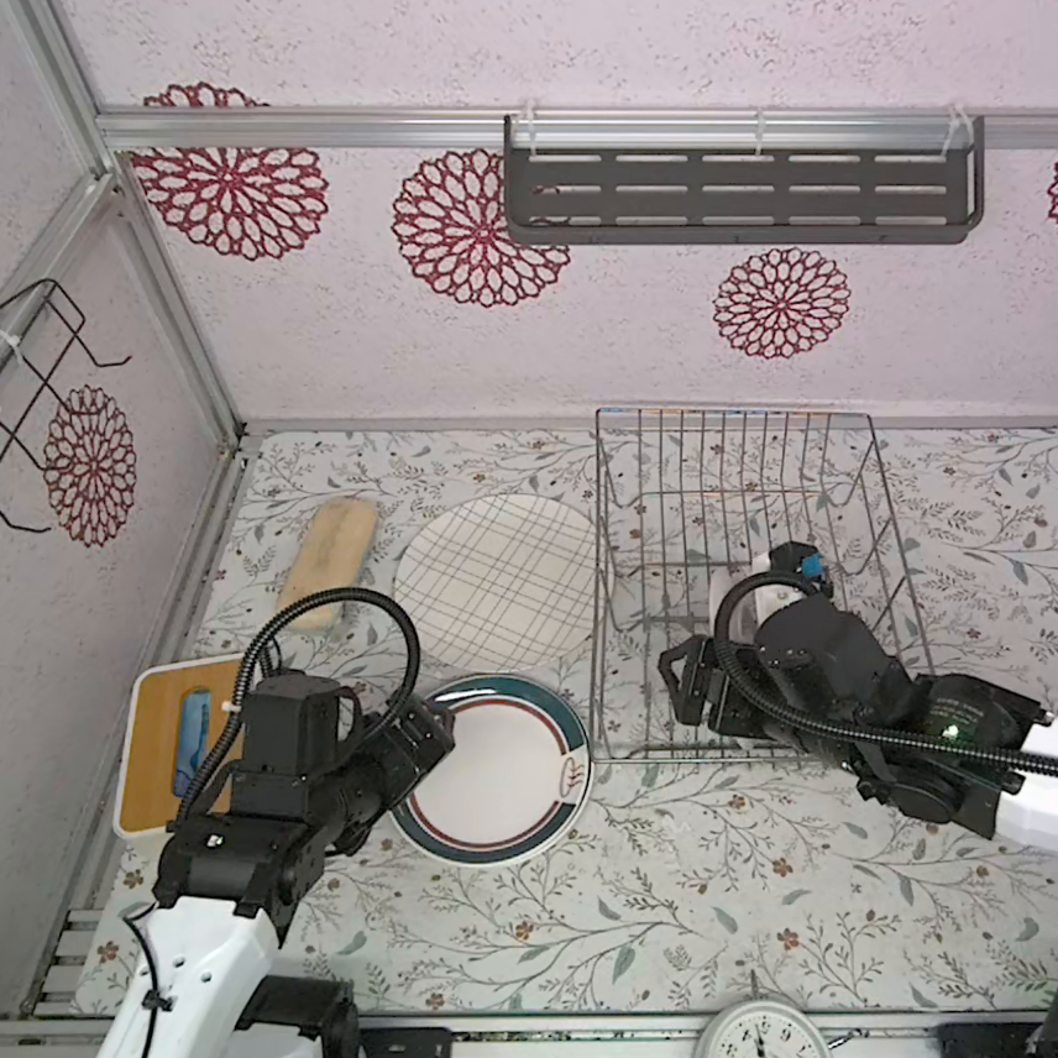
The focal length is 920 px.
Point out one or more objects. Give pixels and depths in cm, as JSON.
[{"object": "cream plate blue grid lines", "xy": [492, 582], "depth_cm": 107.3}]
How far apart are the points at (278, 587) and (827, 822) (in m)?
0.660
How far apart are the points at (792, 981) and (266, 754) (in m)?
0.503
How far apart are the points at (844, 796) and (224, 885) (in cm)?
59.4
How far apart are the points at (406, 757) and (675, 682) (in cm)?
21.7
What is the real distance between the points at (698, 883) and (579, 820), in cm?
12.7
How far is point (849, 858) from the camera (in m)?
0.874
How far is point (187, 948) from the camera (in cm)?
50.9
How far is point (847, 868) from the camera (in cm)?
87.2
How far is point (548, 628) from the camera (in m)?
1.035
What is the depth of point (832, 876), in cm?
87.0
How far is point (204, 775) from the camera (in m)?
0.607
